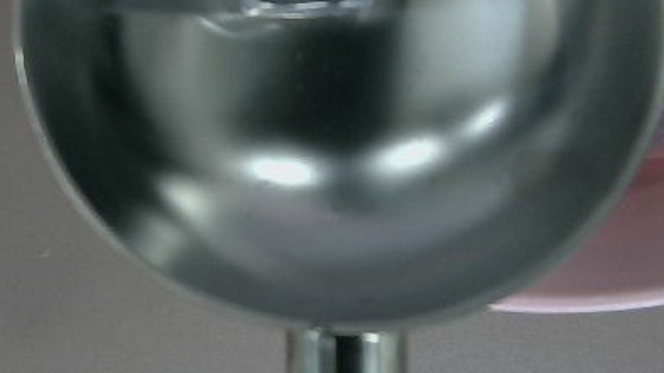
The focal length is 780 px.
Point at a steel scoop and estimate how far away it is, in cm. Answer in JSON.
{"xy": [352, 149], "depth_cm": 13.1}
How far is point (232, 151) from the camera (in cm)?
13.0
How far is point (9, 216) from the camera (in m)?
0.237
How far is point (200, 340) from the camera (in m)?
0.245
